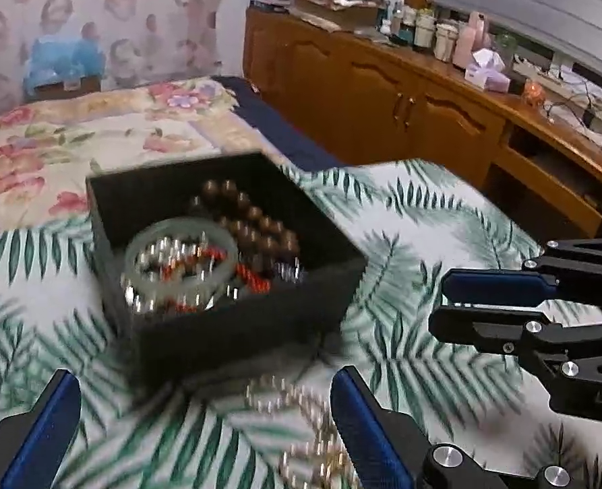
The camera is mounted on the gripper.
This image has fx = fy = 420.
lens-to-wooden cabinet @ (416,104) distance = 138.5 cm
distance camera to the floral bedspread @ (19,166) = 83.3 cm
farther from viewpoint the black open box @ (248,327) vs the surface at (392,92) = the surface at (392,92)
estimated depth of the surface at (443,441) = 20.9 cm
